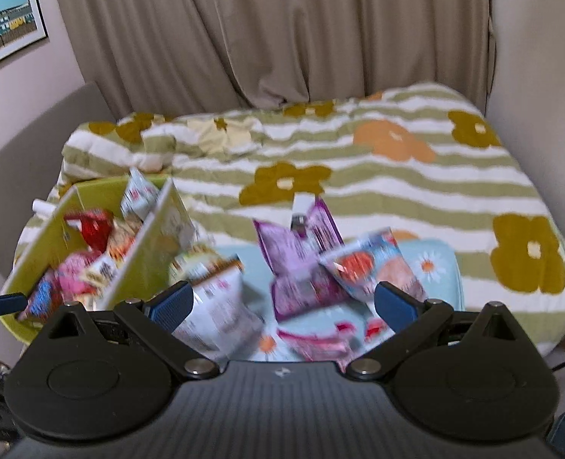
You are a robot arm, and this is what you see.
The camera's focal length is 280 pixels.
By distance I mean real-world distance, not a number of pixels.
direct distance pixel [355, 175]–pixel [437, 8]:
38.3 inches.
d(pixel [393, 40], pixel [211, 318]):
52.6 inches.
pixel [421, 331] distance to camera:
2.8 inches.
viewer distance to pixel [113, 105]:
54.0 inches.
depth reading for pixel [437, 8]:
32.6 inches.
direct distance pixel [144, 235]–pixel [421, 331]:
13.4 inches.
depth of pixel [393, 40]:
39.7 inches.
